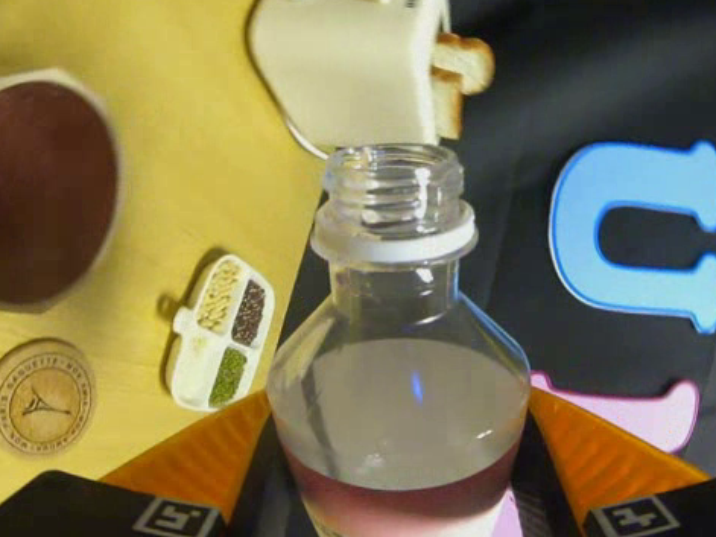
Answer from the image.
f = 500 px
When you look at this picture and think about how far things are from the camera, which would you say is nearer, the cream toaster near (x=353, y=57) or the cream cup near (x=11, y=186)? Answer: the cream cup
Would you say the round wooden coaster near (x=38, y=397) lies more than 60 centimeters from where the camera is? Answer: no
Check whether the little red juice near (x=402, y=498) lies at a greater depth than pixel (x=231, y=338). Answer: no
